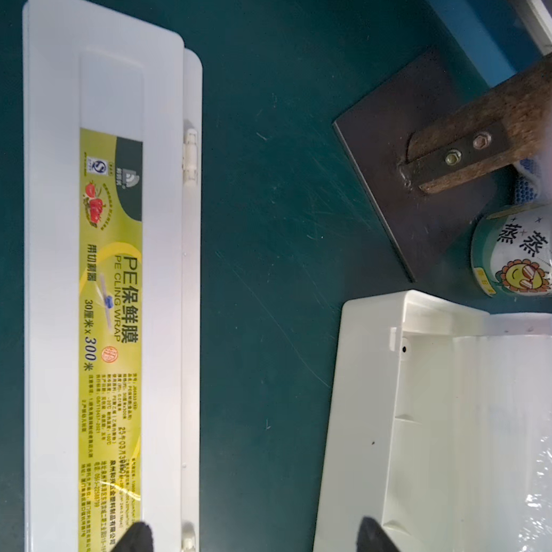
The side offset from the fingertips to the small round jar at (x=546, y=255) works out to 23.3 centimeters right.
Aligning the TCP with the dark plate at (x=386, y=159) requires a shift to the right.
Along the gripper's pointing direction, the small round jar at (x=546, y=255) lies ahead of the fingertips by 21.4 centimeters.
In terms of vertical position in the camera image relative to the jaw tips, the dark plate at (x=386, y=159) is further up.
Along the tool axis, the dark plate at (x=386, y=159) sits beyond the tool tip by 25.3 centimeters.
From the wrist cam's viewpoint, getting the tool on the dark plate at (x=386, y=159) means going up.
